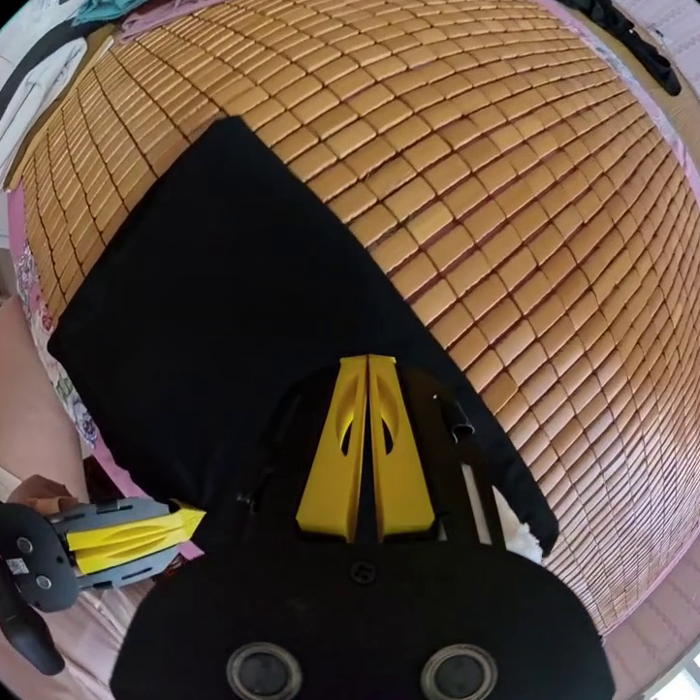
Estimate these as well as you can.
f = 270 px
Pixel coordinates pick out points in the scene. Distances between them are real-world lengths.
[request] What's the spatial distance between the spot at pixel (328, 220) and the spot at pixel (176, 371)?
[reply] 0.155 meters
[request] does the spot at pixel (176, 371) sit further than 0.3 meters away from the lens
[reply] no
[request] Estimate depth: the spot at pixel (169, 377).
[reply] 0.180 meters
